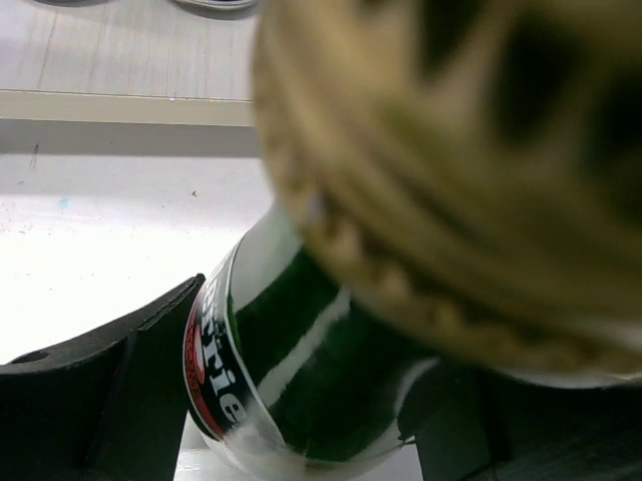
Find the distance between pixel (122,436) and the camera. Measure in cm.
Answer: Roughly 8.4 cm from the viewpoint.
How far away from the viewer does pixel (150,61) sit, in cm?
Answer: That's 15.7 cm.
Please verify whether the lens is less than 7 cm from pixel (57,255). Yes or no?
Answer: No.
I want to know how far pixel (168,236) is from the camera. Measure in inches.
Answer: The depth is 7.7 in.
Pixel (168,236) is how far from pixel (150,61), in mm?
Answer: Somewhere around 81 mm.
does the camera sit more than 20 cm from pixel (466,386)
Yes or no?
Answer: No.
